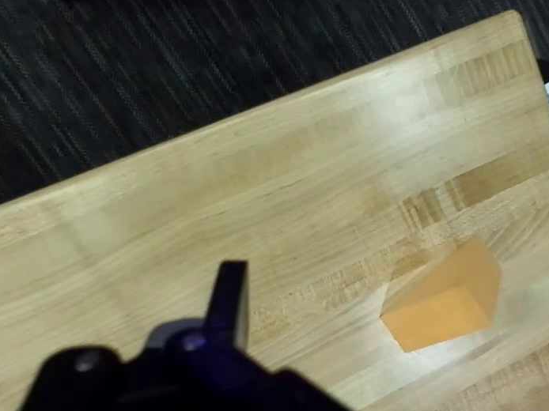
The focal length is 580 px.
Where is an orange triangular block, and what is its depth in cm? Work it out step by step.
Pixel: (444, 309)
Edge pixels: (400, 345), (499, 266)
Span in pixels = sqrt((499 - 400)^2 + (345 - 266)^2) = 127 px
True span: about 10.0 cm
Distance from the camera = focal length * true span / span in pixels = 580 * 10.0 / 127 = 45.7 cm
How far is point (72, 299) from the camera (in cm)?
39.5
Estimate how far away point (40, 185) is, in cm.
126.7
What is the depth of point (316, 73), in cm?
141.3
